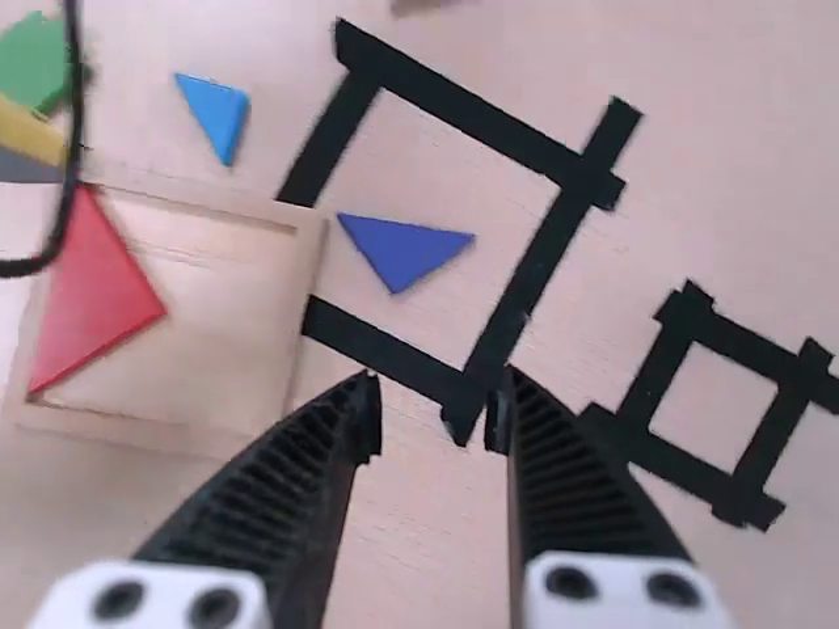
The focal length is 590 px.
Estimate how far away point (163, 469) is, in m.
0.278
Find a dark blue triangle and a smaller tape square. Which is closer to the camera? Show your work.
Dark blue triangle: pixel (400, 248), depth ≈ 27.8 cm
Smaller tape square: pixel (734, 408), depth ≈ 30.6 cm
Depths: 27.8 < 30.6
Closer: dark blue triangle
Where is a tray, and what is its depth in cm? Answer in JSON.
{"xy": [224, 302], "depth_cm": 27.7}
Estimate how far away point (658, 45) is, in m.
0.295
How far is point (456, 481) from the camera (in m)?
0.293
